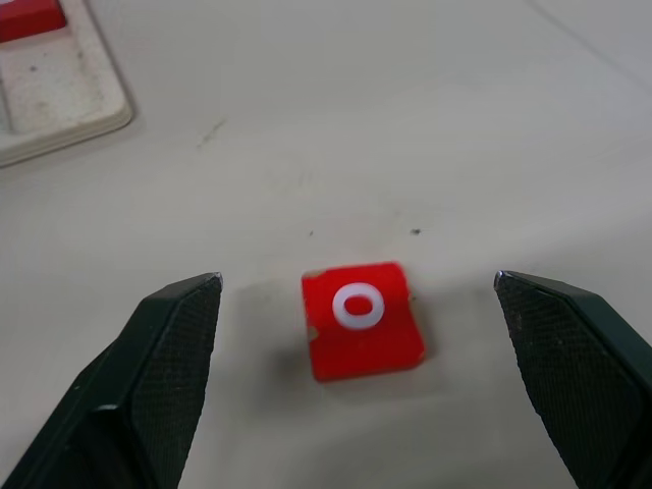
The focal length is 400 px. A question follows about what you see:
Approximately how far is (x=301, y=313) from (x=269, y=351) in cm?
1.4

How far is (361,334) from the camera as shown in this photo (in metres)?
0.105

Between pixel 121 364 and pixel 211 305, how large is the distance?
3.0 cm

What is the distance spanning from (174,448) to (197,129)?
0.367ft

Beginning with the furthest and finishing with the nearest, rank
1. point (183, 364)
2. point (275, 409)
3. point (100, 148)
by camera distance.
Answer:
1. point (100, 148)
2. point (275, 409)
3. point (183, 364)

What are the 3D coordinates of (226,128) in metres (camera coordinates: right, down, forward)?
(-0.035, -0.042, 0.148)

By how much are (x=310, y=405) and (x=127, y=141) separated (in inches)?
4.37

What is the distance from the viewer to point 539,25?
18.0cm

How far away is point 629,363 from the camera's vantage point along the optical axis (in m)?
0.060

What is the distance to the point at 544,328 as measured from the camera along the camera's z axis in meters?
0.080

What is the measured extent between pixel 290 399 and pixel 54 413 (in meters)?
0.055

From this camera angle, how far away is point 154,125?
14.7 centimetres

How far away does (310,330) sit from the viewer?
0.347 feet

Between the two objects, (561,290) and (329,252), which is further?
(329,252)

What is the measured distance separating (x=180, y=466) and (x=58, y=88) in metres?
0.153

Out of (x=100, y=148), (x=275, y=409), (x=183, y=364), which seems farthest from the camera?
(x=100, y=148)

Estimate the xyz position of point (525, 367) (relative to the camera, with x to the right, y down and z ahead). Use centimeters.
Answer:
(4.4, 2.7, 8.6)

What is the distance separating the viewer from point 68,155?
0.140m

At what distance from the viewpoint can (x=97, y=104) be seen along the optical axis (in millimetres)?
155

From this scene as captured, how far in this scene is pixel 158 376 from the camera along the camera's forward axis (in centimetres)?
6.4

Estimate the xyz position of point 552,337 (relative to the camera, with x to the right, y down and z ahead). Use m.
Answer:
(0.045, 0.018, 0.077)

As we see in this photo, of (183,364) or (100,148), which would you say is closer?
(183,364)

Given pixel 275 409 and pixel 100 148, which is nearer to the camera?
pixel 275 409
